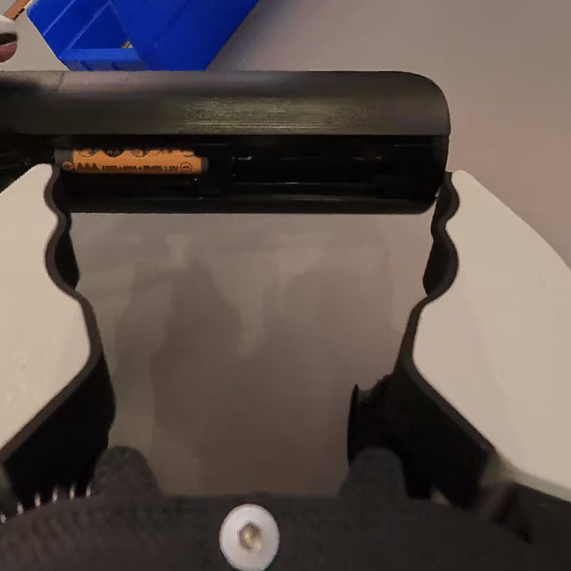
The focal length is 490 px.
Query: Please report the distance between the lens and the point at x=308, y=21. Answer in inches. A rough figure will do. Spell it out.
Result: thirteen inches
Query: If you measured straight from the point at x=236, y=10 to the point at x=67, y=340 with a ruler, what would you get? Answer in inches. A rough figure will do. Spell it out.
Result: sixteen inches
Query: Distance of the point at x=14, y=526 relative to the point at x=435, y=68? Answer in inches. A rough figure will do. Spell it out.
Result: ten inches
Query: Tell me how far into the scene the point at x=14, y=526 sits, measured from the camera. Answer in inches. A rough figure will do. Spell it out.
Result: two inches
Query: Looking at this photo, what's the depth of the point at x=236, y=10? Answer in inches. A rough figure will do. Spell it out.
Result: fifteen inches
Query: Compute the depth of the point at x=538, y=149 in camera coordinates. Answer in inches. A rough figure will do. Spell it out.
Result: eight inches
